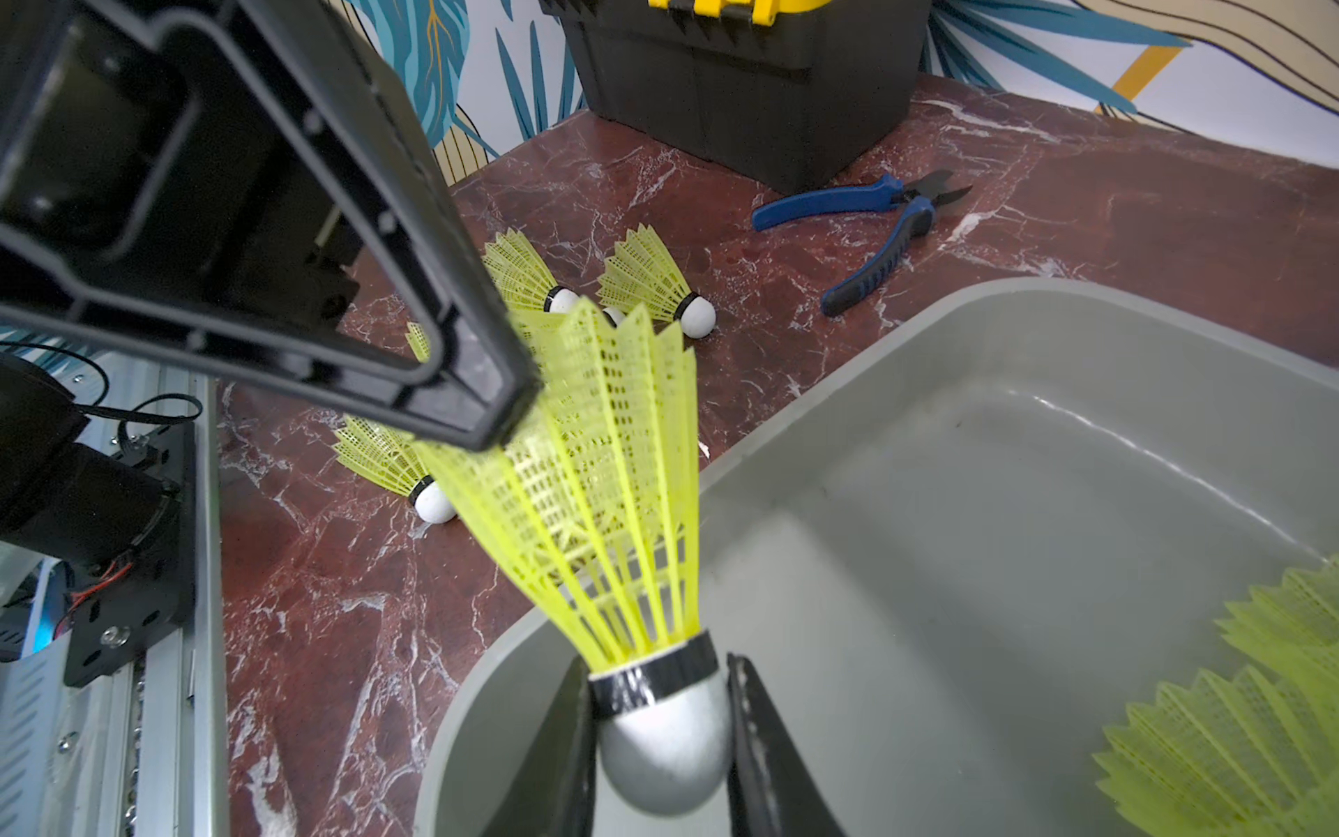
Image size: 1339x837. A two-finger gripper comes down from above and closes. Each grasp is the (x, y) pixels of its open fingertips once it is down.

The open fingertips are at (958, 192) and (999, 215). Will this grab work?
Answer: No

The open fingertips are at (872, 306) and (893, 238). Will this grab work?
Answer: No

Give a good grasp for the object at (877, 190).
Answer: [[879, 235], [918, 261]]

